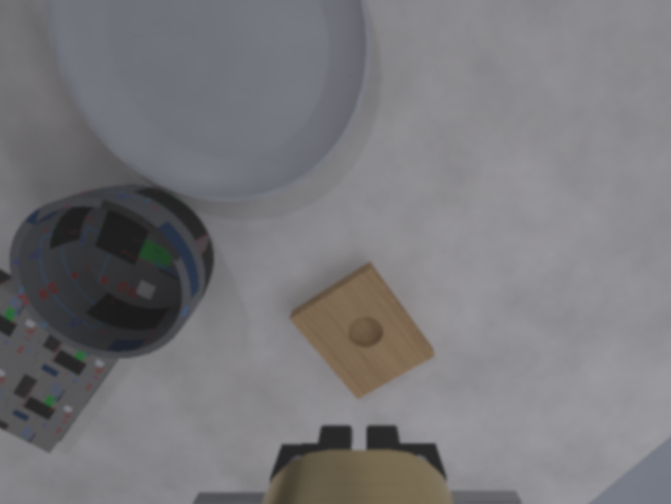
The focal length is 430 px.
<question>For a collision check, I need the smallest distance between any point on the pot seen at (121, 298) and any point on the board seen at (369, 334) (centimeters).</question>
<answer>5.9</answer>
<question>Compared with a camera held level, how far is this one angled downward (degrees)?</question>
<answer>69</answer>
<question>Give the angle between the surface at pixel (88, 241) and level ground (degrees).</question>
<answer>2</answer>
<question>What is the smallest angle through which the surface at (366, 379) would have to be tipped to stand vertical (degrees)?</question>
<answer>90</answer>
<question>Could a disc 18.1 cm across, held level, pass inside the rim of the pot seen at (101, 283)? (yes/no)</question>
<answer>no</answer>
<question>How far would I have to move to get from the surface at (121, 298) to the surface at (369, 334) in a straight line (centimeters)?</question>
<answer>18.0</answer>
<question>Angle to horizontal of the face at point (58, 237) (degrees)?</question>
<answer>86</answer>
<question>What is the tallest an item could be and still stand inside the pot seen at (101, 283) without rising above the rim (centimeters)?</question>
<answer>5.0</answer>
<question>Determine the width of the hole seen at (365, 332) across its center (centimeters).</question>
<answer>2.5</answer>
